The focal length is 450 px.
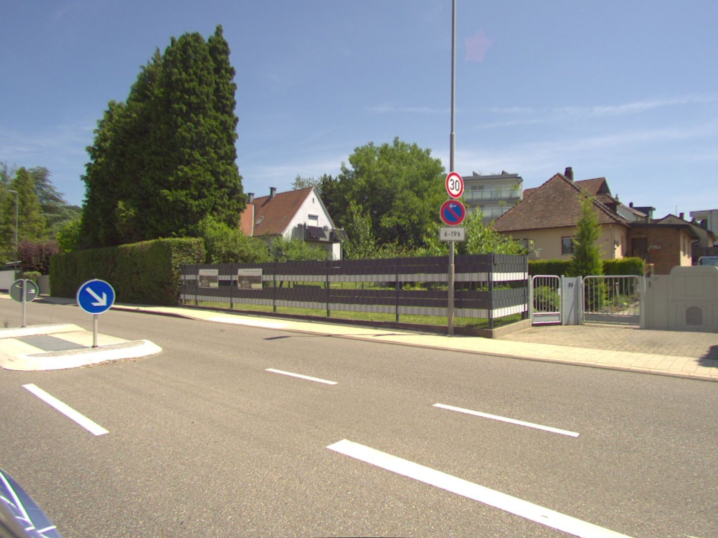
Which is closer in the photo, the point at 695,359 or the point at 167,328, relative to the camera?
the point at 695,359

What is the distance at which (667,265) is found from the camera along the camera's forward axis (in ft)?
95.4

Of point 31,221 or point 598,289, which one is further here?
point 31,221

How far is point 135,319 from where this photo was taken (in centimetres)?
1569

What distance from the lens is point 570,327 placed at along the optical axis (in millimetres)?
11887

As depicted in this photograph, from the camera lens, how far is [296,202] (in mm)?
40687

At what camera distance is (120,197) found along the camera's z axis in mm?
24936

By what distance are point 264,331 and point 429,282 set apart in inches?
180

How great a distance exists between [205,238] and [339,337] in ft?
43.6

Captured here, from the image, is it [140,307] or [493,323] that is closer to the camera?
[493,323]

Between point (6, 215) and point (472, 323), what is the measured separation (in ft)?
173

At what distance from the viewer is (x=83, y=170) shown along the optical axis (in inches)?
1137

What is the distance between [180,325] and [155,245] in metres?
7.49

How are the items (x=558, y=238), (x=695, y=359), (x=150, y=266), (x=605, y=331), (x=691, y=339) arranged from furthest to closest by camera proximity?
(x=558, y=238), (x=150, y=266), (x=605, y=331), (x=691, y=339), (x=695, y=359)

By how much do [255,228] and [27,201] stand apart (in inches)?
987

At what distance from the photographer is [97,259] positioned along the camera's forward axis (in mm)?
24249

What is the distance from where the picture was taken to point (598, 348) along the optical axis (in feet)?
27.5

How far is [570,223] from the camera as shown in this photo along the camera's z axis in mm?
29502

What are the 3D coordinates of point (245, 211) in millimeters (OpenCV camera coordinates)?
(-6317, -3116, 25032)

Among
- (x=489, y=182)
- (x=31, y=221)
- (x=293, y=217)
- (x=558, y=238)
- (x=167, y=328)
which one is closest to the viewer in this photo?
(x=167, y=328)

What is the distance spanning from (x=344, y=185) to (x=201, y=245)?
31733 mm

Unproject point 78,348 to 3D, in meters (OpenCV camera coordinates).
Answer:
(-5.88, 1.62, 9.48)

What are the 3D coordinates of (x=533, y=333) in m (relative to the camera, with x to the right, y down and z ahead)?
(4.13, 1.49, 10.54)
